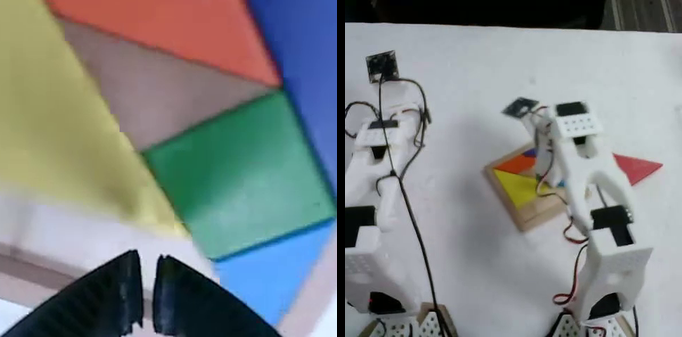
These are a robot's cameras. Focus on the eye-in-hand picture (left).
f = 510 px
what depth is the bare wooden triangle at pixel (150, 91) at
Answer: 12.6 centimetres
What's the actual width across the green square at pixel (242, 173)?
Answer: 3.9 centimetres
